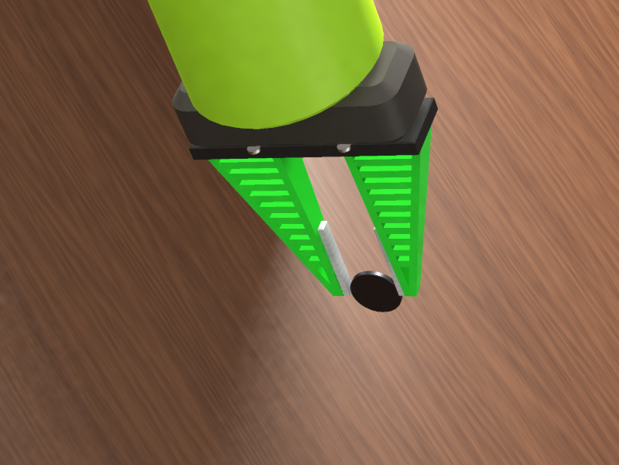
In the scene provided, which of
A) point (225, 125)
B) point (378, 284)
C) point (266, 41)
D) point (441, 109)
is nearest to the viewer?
point (266, 41)

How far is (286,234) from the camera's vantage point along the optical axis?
91.0cm

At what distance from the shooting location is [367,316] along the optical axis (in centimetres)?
191.1

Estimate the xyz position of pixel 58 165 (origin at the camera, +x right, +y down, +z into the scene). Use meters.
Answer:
(-0.189, -0.050, 1.914)

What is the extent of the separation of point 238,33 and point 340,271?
0.140 meters

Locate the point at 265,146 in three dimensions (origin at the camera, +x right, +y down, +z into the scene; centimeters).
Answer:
(-1.5, -3.0, 87.1)

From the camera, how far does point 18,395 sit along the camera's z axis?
71.74 inches

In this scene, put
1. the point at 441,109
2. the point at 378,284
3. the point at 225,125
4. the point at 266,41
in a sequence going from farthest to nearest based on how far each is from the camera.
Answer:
the point at 441,109 > the point at 378,284 > the point at 225,125 > the point at 266,41

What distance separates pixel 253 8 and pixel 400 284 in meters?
0.152

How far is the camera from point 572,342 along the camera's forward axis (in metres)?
1.938

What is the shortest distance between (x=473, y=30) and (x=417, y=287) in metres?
1.156

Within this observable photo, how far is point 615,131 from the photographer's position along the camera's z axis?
2034 mm

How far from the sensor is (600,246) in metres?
1.982

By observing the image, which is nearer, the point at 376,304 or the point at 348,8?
the point at 348,8

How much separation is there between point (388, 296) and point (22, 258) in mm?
981

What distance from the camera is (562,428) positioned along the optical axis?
1903mm

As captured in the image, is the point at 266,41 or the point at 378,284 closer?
the point at 266,41

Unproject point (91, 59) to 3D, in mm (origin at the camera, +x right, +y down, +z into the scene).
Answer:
(-168, -133, 1962)

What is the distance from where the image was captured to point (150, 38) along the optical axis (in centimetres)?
198.2

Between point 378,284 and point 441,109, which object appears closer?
point 378,284

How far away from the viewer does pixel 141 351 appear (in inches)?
73.17

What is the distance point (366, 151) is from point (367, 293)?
83 millimetres

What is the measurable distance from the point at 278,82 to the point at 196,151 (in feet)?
0.241
